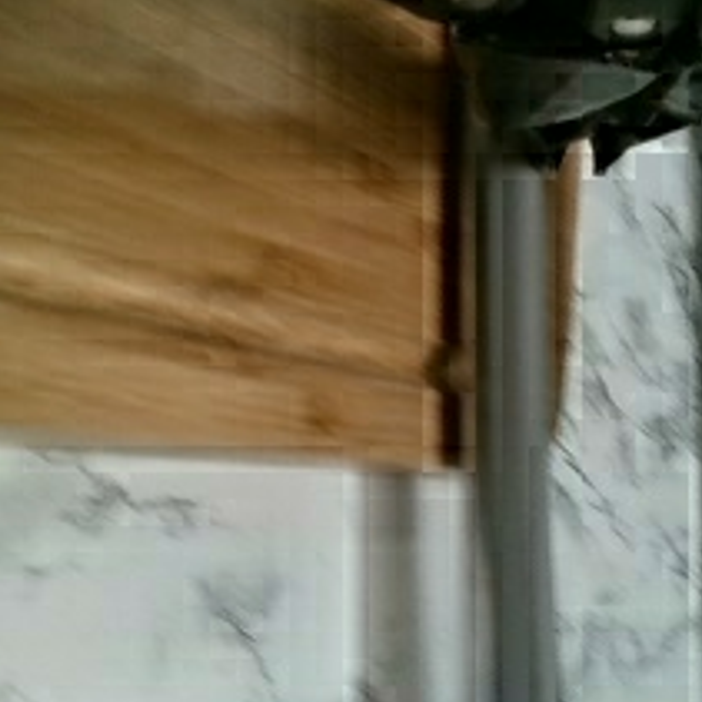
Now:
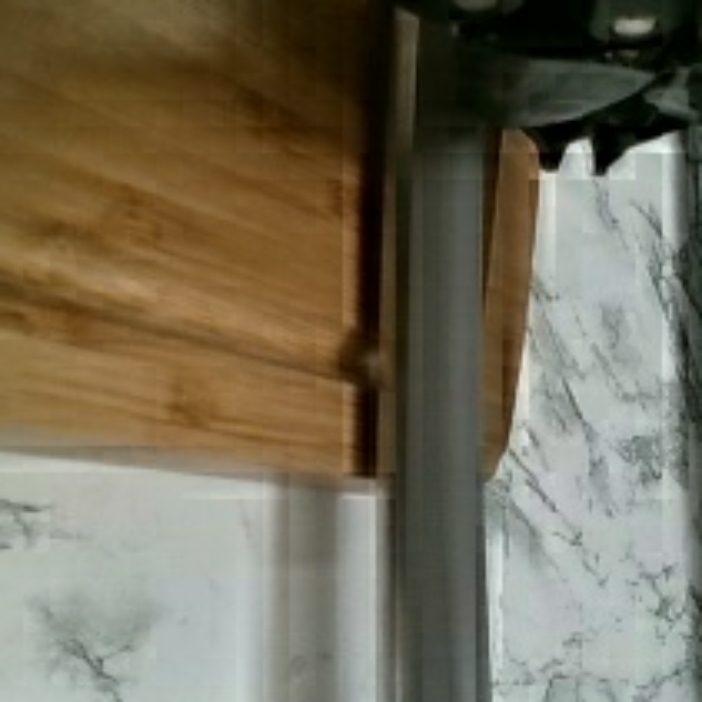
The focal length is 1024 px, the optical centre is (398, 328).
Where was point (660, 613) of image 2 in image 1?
[678, 570]
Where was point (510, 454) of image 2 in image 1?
[553, 437]
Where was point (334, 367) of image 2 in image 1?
[422, 378]
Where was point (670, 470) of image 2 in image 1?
[686, 443]
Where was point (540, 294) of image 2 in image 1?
[576, 295]
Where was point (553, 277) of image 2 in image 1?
[585, 278]
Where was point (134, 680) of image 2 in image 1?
[268, 639]
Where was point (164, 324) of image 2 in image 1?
[299, 353]
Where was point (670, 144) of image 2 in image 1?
[686, 148]
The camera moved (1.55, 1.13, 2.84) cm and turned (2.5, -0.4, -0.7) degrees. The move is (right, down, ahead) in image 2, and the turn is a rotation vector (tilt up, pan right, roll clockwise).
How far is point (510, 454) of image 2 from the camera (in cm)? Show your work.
Match in image 1: (553, 437)
Lens distortion: small
With the camera's turn undone = (553, 437) rotated by (-2.5, 0.4, 0.7) degrees = (560, 485)
Parallax in x = 560 − 510 = 50 px
Pixels from centre = 560 − 398 = 162 px
Depth = (focal length × move right − pixels from centre × move ahead) ÷ parallax = (1024 × 1.55 − 162 × 2.84) ÷ 50 = (1587.2 − 460.08) ÷ 50 = 1127.12 ÷ 50 = 22.5 cm
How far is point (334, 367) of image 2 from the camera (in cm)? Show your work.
Match in image 1: (422, 378)
Lens distortion: small
With the camera's turn undone = (422, 378) rotated by (-2.5, 0.4, 0.7) degrees = (428, 423)
Parallax in x = 428 − 334 = 94 px
Pixels from centre = 428 − 398 = 30 px
Depth = (focal length × move right − pixels from centre × move ahead) ÷ parallax = (1024 × 1.55 − 30 × 2.84) ÷ 94 = (1587.2 − 85.2) ÷ 94 = 1502 ÷ 94 = 16.0 cm
